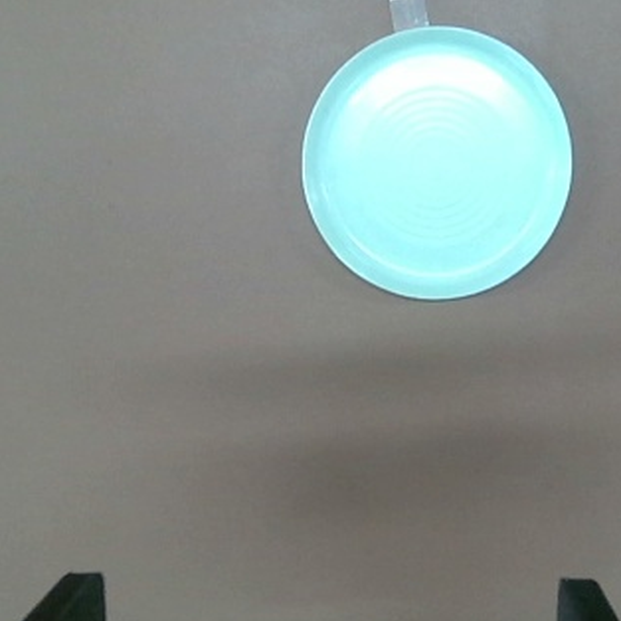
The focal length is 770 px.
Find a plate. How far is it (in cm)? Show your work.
Pixel: (440, 153)
Opposite edges: (437, 26), (437, 299)
Apparent size = 299 - 26 = 273 px
Actual size: about 18.6 cm
Distance = focal length * actual size / apparent size = 770 * 18.6 / 273 = 52.5 cm
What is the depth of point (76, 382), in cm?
57.0
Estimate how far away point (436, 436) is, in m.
0.567
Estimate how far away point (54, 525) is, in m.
0.590
